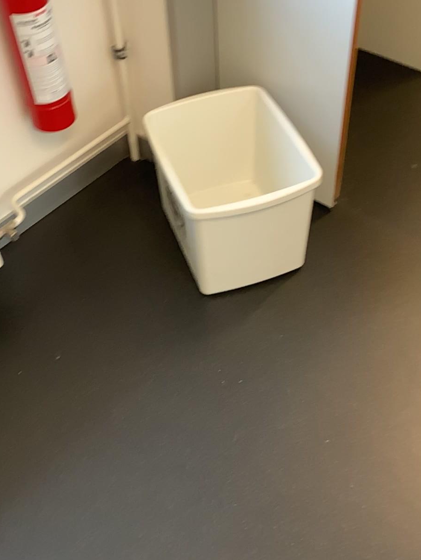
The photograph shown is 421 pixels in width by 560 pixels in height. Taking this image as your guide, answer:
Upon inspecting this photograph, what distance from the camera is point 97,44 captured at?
6.19ft

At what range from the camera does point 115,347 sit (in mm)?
1740

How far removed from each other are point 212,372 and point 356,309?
38 centimetres

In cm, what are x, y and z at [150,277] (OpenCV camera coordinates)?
(-15, -1, 187)

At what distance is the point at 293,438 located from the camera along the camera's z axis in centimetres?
158

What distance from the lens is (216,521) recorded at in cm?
147

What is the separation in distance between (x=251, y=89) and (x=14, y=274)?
2.54 ft

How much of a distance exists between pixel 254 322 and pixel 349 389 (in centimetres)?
27

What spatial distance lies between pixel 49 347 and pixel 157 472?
411 millimetres

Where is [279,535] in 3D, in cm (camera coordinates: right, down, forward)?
(13, 48, 145)

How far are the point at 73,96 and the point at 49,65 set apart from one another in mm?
282

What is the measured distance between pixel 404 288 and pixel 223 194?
20.3 inches

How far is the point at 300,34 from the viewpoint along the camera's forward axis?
1.68 metres

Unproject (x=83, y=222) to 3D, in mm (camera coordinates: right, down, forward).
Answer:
(-347, -158, 2015)

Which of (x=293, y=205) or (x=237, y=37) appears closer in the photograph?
(x=293, y=205)

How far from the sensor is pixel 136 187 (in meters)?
2.12

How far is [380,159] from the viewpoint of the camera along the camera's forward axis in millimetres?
2133

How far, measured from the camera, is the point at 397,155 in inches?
84.2

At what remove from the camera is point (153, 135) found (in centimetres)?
183
